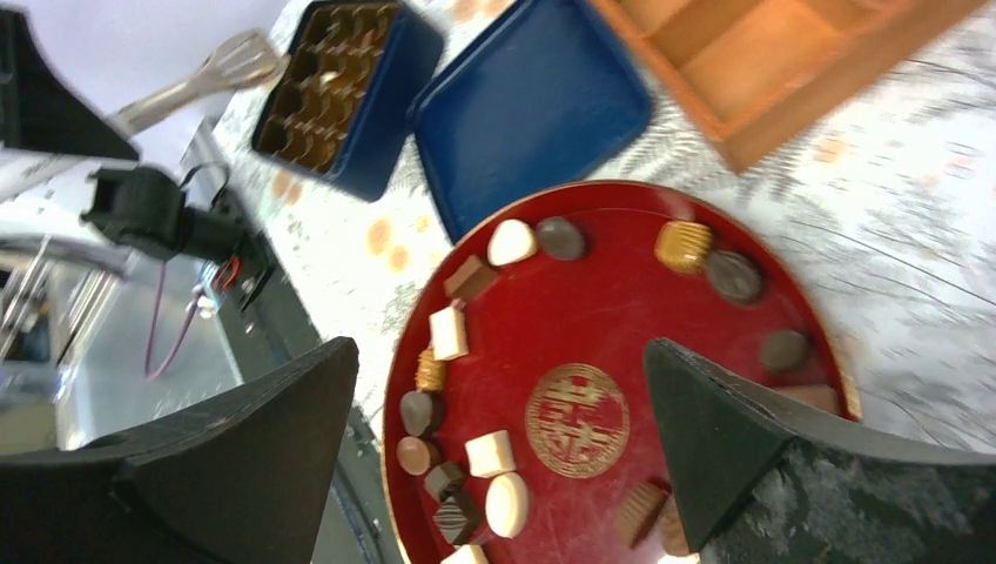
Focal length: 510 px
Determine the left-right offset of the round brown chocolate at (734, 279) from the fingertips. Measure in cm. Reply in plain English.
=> Something like 12.5 cm right.
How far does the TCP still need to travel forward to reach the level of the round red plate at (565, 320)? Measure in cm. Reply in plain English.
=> Approx. 12.0 cm.
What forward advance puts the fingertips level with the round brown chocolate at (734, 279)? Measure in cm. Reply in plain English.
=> Around 9.6 cm forward.
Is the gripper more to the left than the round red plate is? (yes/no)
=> Yes.
